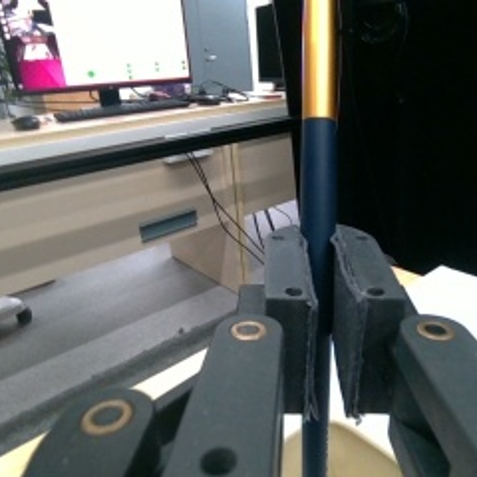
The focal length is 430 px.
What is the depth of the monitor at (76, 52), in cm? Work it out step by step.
Actual size ≈ 58.6 cm
Endpoints: (6, 52), (187, 52)
Apparent size = 187 - 6 = 181 px
Distance from the camera = focal length × actual size / apparent size = 430 × 58.6 / 181 = 139.2 cm
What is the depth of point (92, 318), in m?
1.66
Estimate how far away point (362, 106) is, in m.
1.25
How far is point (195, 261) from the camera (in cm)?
193.2
